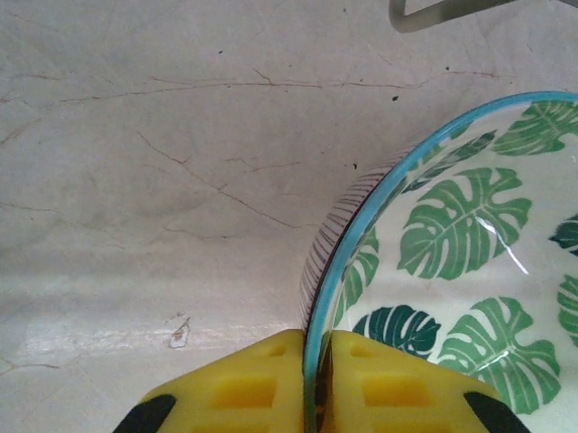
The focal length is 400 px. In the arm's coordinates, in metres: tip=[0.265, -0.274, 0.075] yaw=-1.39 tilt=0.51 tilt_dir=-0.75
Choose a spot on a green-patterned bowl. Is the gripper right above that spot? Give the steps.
Green-patterned bowl: at (482, 253)
Going straight down, the gripper lands at: (253, 278)
Gap right in the image ≈ 0.077 m
Gap up in the image ≈ 0.007 m
Image right, in the arm's axes = (cos(yaw), sin(yaw)) = (cos(-1.39), sin(-1.39)) = (0.180, -0.984)
Image up, in the arm's axes = (-sin(yaw), cos(yaw)) = (0.984, 0.180)
Move = gap right × image right + gap up × image up = 0.077 × (0.180, -0.984) + 0.007 × (0.984, 0.180) = (0.021, -0.075) m
Goal = tip + move = (0.265, -0.274) + (0.021, -0.075) = (0.286, -0.349) m
Distance to move = √(0.021² + (-0.075)²) = 0.078 m
Lined up (within 0.02 m)? 0.078 ≥ 0.02, so no
